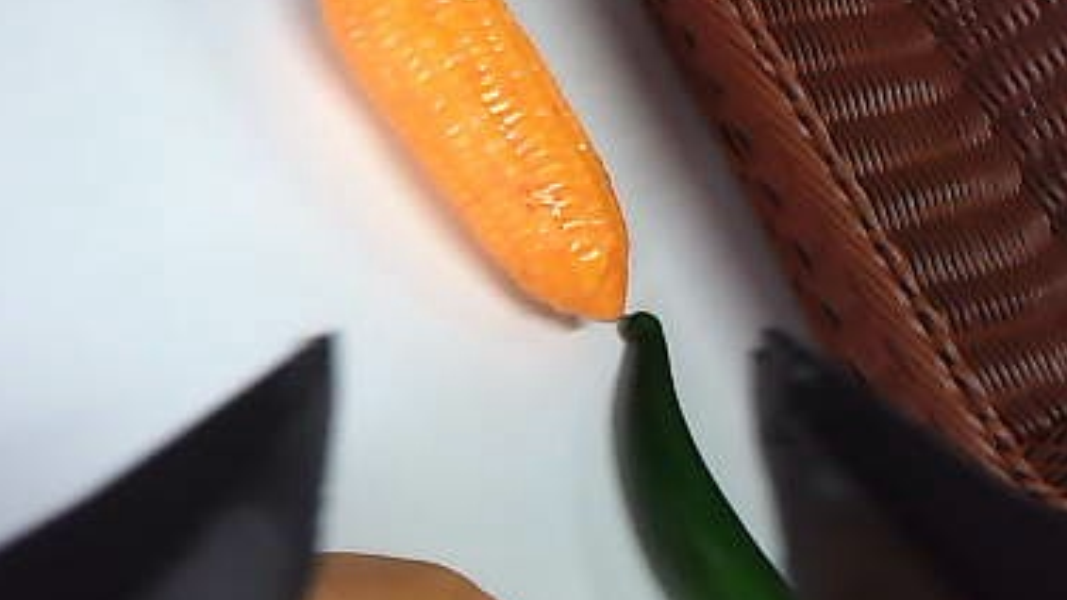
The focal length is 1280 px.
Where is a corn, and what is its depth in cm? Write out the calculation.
Pixel: (434, 46)
Endpoints: (421, 160), (547, 74)
Apparent size = sqrt((547 - 421)**2 + (160 - 74)**2) = 153 px
Physical size ~ 4.3 cm
Distance from the camera = focal length * physical size / apparent size = 1280 * 4.3 / 153 = 36.0 cm
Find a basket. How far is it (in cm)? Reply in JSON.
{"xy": [1008, 227], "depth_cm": 46.1}
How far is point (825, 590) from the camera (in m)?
0.11
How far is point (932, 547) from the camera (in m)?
0.09
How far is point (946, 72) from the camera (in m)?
0.49
